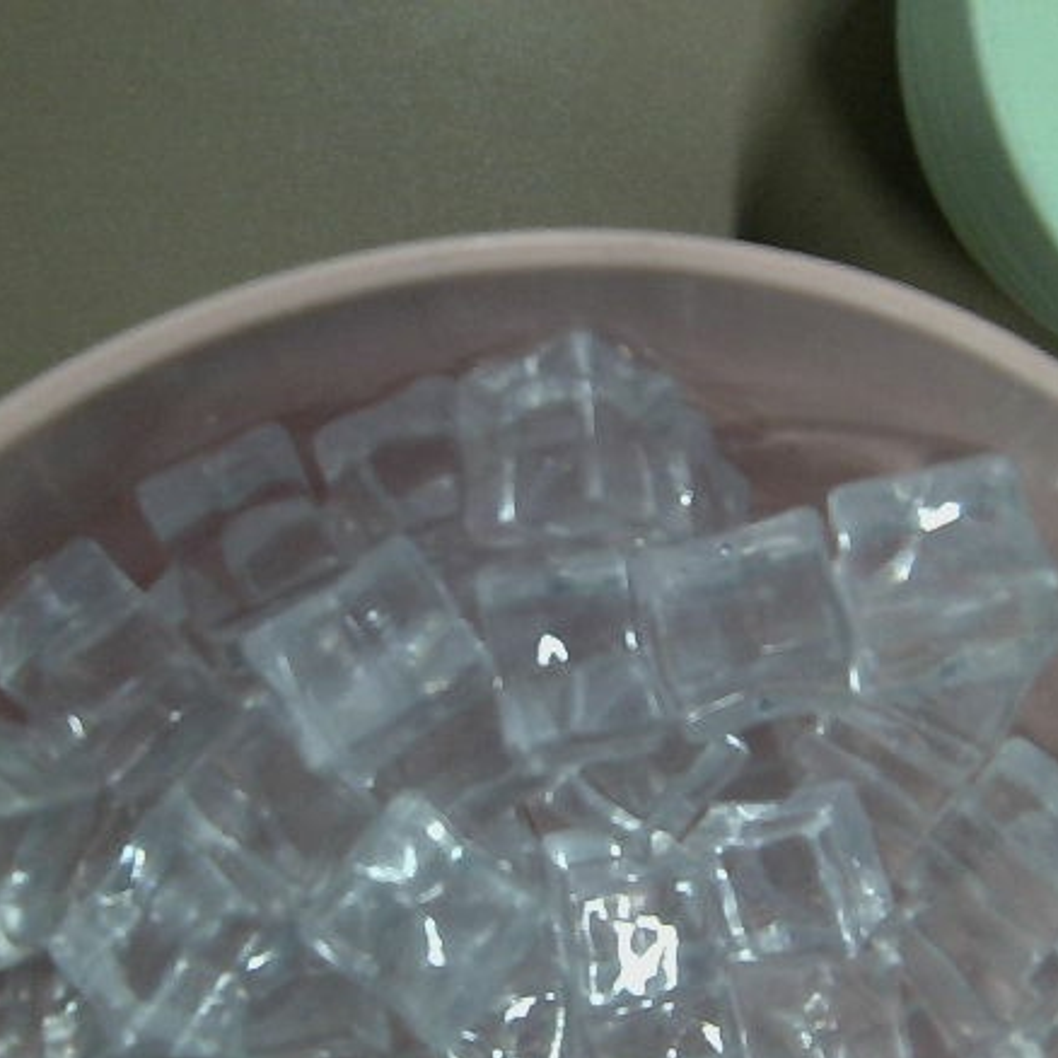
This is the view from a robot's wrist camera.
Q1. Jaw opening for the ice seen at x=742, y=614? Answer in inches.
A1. about 0.9 inches

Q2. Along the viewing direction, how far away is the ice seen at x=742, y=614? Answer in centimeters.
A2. about 14.0 centimeters

